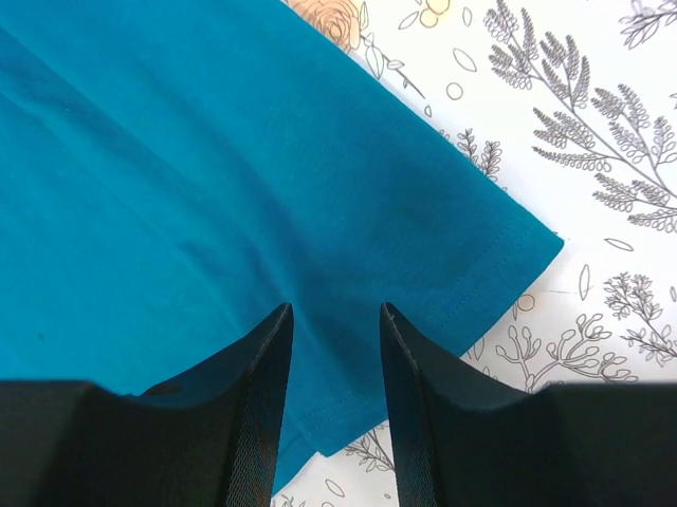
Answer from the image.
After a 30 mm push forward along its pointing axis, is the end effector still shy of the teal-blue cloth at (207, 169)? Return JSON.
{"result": true}

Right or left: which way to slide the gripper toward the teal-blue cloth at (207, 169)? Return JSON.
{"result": "left"}

